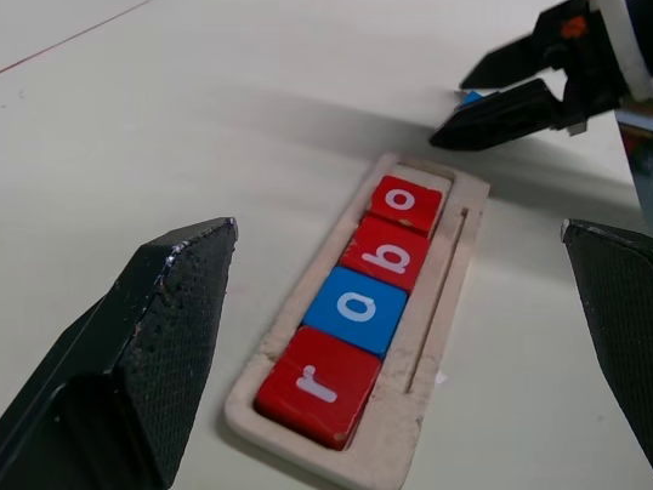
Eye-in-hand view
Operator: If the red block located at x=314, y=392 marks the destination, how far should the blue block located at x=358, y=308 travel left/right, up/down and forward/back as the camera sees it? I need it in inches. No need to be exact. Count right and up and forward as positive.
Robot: (-1, -1, -1)
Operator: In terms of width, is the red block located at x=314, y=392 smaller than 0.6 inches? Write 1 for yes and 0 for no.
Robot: 0
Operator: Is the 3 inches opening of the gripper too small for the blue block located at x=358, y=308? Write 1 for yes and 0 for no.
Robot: 0
